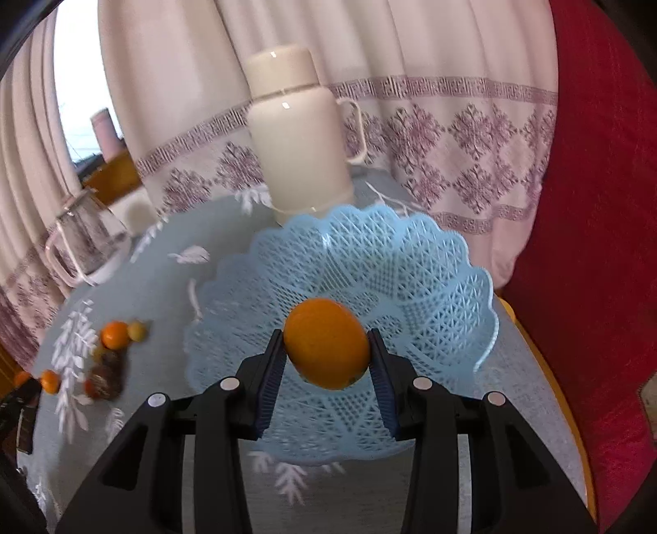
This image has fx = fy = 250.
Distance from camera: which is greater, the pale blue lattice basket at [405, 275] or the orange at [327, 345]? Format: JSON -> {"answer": "pale blue lattice basket"}
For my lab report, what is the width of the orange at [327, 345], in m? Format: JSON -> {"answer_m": 0.034}
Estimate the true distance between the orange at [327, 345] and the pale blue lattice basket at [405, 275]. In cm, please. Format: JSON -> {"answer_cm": 13.4}
